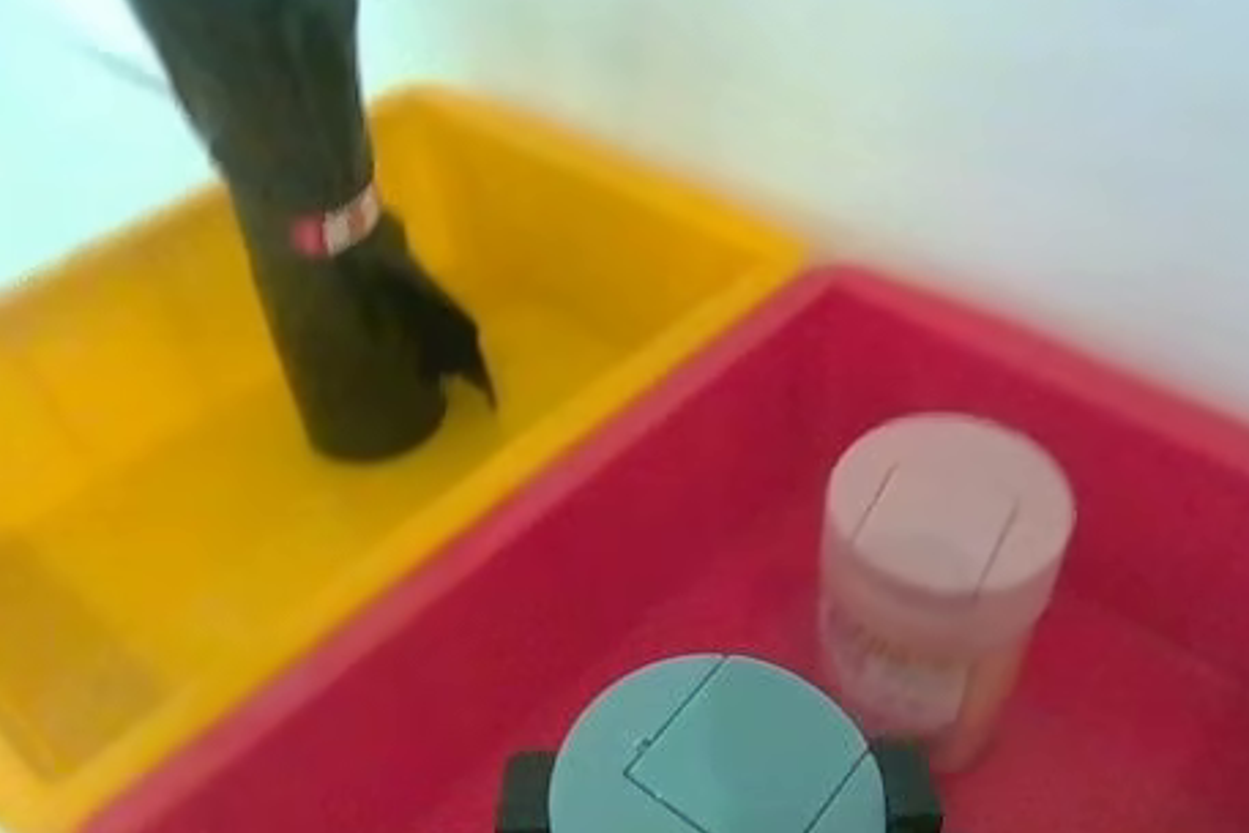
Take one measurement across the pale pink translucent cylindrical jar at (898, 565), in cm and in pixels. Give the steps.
True size ~ 4.7 cm
Opposite edges: (822, 532), (1035, 625)
Size in pixels = sqrt((1035 - 822)**2 + (625 - 532)**2) = 232 px
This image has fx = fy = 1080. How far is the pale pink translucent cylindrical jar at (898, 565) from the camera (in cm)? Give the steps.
Distance from the camera = focal length * true size / size in pixels = 1080 * 4.7 / 232 = 21.9 cm
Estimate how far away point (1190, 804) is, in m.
0.255
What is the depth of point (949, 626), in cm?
21.3
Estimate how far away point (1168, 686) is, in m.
0.275
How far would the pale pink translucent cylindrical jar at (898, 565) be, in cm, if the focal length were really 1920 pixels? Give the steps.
Distance from the camera = focal length * true size / size in pixels = 1920 * 4.7 / 232 = 38.9 cm
